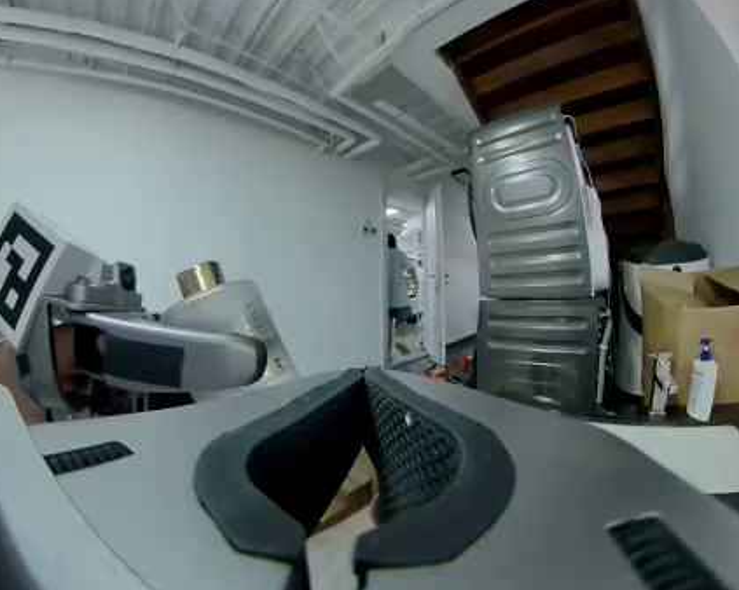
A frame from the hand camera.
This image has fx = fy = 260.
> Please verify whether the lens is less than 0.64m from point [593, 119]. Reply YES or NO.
NO
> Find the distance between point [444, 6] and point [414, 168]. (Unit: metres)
Point [444, 6] and point [414, 168] sit about 2.06m from each other.
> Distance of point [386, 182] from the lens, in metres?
As far as I can tell, point [386, 182] is 2.76m from the camera.
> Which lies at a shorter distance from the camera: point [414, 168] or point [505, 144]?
Measured from the camera, the closer of point [414, 168] and point [505, 144] is point [505, 144].
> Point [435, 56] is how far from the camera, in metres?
The distance from the camera to point [435, 56] is 1.20m.
